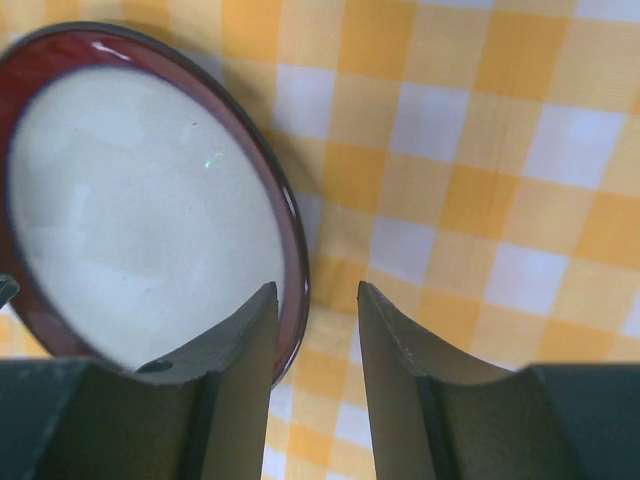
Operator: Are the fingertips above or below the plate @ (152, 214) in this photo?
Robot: below
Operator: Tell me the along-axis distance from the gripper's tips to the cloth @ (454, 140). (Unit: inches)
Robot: ~1.7 inches
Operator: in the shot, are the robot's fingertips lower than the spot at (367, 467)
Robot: no
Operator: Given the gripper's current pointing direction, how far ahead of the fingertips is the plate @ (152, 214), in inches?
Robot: ~2.3 inches
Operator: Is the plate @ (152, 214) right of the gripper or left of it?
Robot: left
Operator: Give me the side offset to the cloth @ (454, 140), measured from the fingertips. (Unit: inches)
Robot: right: 2.0 inches
